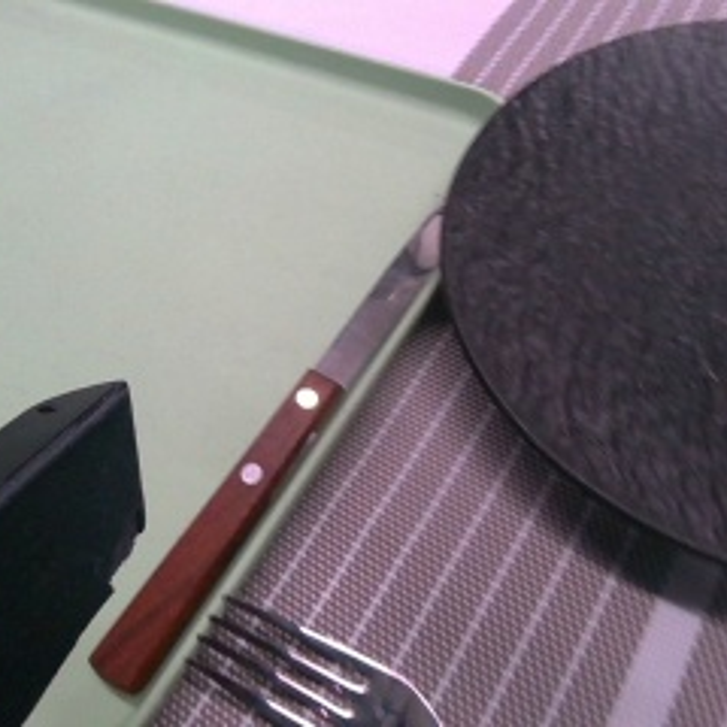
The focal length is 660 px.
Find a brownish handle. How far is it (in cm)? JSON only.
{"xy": [131, 649], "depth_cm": 16.7}
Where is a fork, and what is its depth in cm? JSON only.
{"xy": [325, 686], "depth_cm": 16.7}
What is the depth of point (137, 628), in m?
0.17
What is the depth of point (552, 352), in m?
0.19
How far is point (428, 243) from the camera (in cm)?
23.5
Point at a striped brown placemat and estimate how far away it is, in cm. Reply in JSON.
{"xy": [449, 558], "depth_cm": 18.0}
